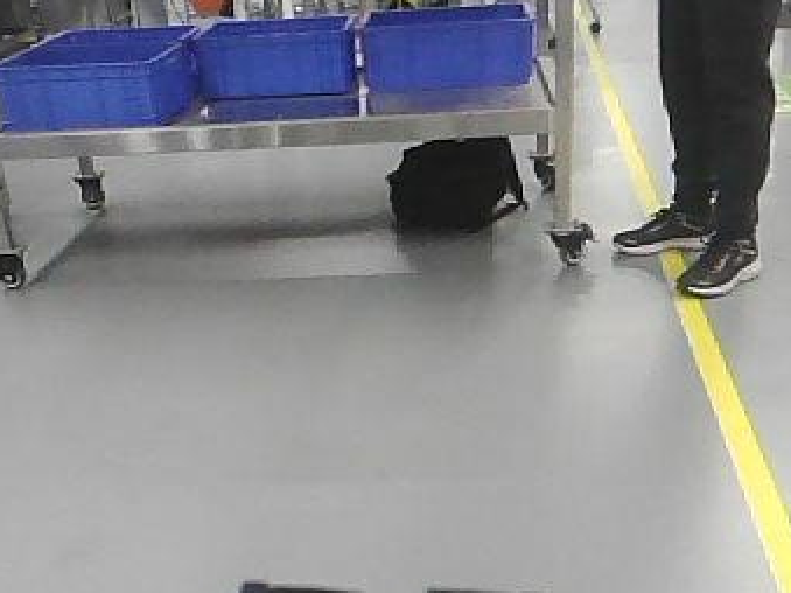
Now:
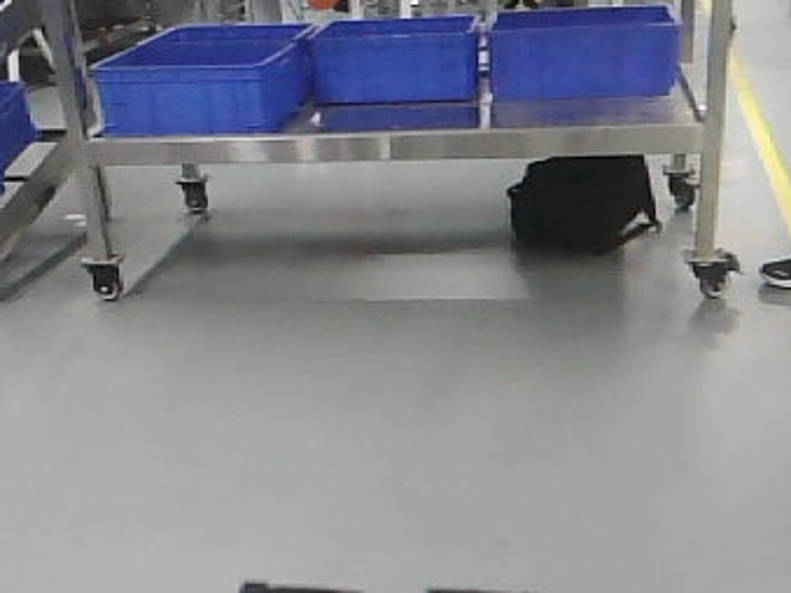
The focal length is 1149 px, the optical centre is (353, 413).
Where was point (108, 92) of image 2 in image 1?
[5, 91]
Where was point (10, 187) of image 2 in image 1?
out of view
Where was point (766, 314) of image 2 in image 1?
[618, 276]
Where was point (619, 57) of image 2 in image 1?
[481, 50]
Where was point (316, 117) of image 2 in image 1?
[204, 111]
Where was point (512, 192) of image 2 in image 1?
[391, 177]
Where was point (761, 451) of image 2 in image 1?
[611, 390]
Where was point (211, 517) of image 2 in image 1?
[120, 469]
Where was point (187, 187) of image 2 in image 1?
[84, 184]
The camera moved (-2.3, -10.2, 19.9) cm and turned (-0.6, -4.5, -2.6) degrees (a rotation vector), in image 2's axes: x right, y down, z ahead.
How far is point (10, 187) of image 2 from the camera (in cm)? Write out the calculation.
Same point in image 1: out of view, so can't triangulate
Depth by eye ≈ 304.3 cm
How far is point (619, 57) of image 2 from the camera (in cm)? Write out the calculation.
Same point in image 1: (481, 50)
Lens distortion: small
With the camera's turn undone = (481, 50) rotated by (0.6, 4.5, 2.6) degrees = (591, 40)
Shift in x = 591 − 619 = -28 px
Pixels from centre = 591 − 353 = 238 px
Depth = (focal length × move right − pixels from centre × move ahead) ÷ shift = (1149 × (-2.3) − 238 × 19.9) ÷ (-28) = (-2642.7 − 4736.2) ÷ (-28) = -7378.9 ÷ (-28) = 263.5 cm
